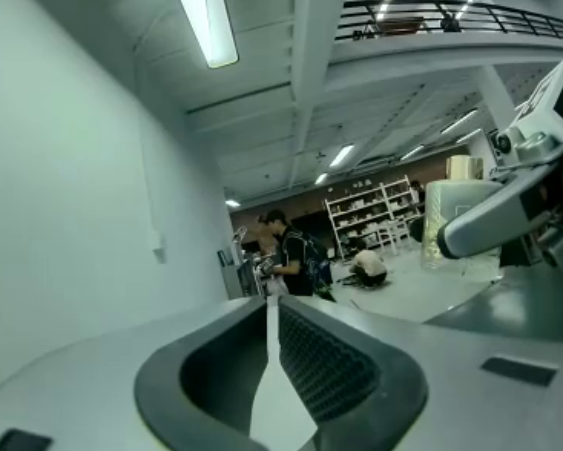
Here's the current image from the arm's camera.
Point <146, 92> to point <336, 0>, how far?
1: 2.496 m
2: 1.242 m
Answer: 2
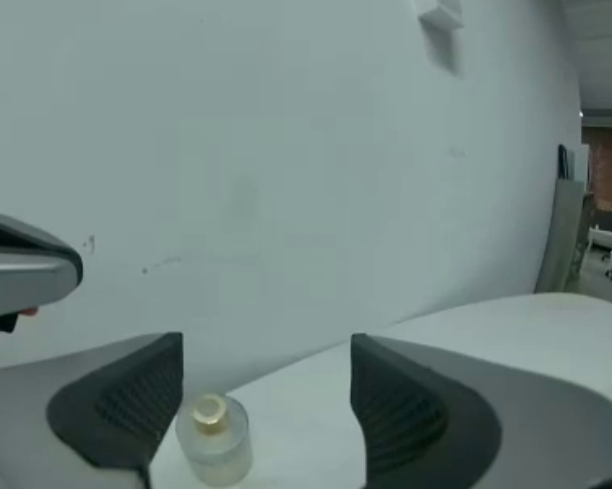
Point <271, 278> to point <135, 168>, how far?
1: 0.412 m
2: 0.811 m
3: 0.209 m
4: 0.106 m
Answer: 3
